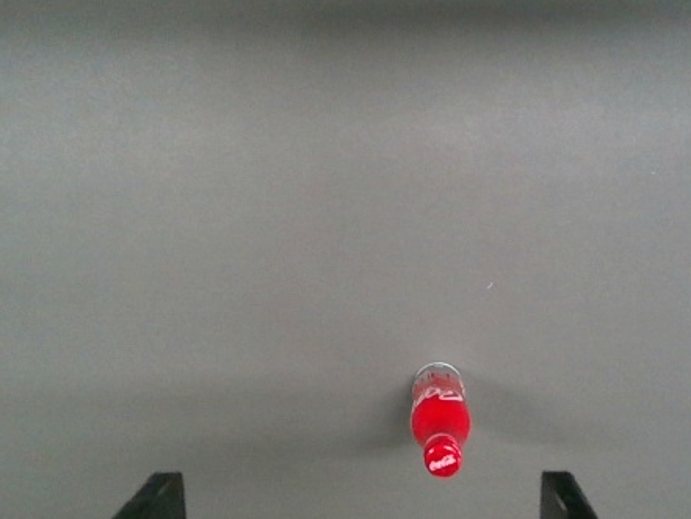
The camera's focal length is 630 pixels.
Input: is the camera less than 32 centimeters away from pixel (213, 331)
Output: Nope.
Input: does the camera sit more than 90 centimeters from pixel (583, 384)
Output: Nope.
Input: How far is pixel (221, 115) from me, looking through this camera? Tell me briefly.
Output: Approximately 61.7 centimeters.
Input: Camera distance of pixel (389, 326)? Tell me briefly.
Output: That's 62.7 centimeters.
